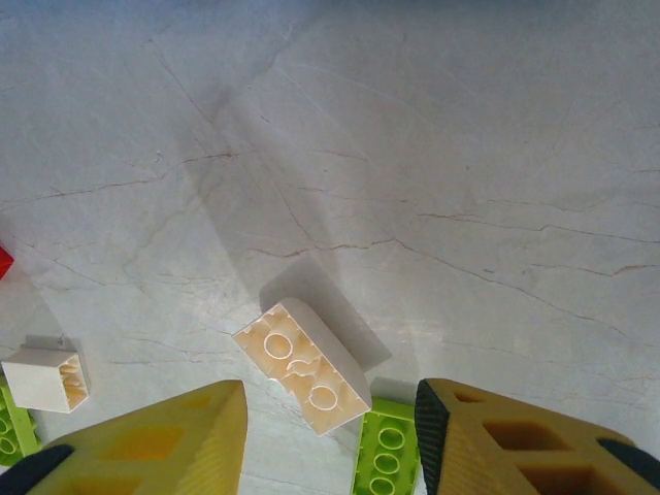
If the small cream lego at x=44, y=376 switched sides relative to the gripper, would it end up on the camera's left? Answer in JSON.
=> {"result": "no"}
In a left-right mirrored copy of the photo, which side of the long cream lego at x=301, y=363 is the small cream lego at x=44, y=376 on, left or right? Answer in JSON.
=> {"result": "right"}
